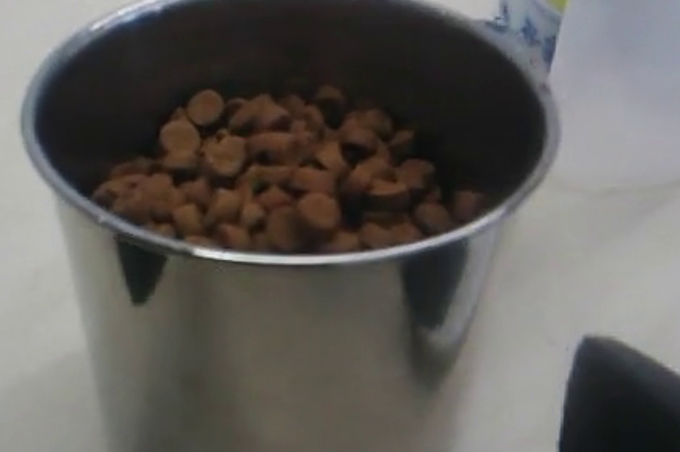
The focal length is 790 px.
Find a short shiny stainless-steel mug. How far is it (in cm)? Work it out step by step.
Pixel: (278, 388)
Edge pixels: (51, 186), (467, 325)
Size in the image = sqrt((467 - 51)**2 + (325 - 186)**2) = 439 px
Actual size ~ 6.5 cm
Distance from the camera = focal length * actual size / size in the image = 790 * 6.5 / 439 = 11.7 cm
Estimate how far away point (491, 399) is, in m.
0.175
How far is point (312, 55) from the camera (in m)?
0.165
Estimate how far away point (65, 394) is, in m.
0.174
